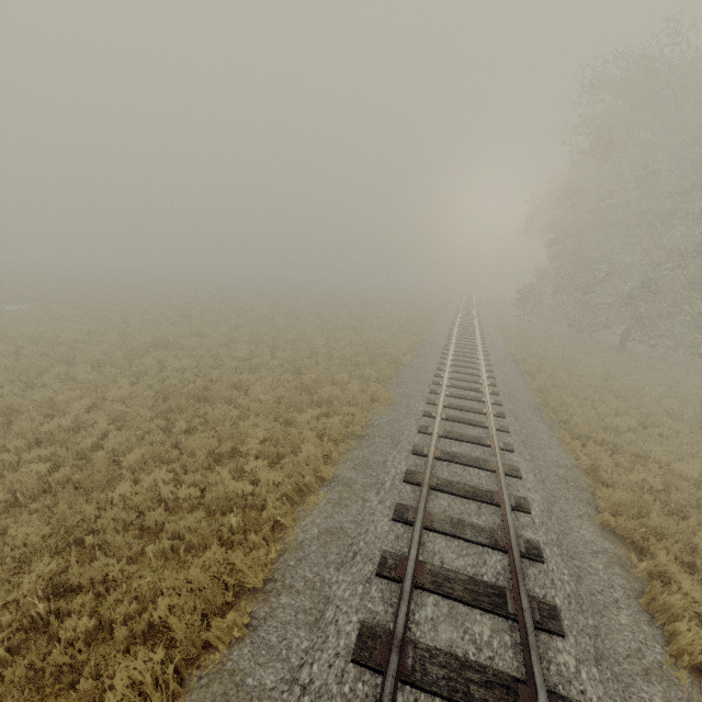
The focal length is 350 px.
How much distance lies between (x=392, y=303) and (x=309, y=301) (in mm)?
10496

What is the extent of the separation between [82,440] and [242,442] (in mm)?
3829

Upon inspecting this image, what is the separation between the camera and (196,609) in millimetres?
4625

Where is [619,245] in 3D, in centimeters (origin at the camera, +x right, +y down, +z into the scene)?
(1861, -735, 2436)

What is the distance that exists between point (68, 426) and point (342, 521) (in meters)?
7.64

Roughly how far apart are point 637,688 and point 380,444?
233 inches

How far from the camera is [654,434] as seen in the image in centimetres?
1191

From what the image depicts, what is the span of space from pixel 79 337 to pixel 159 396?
9.05 m

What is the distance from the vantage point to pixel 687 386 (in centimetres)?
1745

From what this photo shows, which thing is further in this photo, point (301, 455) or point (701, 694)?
point (301, 455)

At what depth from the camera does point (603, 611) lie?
5078mm

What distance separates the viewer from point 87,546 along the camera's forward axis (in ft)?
19.3

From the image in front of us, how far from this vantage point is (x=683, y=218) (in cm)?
1720

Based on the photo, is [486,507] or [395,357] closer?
[486,507]

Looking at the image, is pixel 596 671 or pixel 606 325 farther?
pixel 606 325

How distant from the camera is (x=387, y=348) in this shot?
20.0 meters

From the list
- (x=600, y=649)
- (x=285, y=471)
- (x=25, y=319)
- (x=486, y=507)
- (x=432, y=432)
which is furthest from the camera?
(x=25, y=319)

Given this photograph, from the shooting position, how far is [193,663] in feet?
14.3

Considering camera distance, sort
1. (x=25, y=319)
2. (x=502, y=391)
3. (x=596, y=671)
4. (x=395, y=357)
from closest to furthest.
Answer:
1. (x=596, y=671)
2. (x=502, y=391)
3. (x=395, y=357)
4. (x=25, y=319)
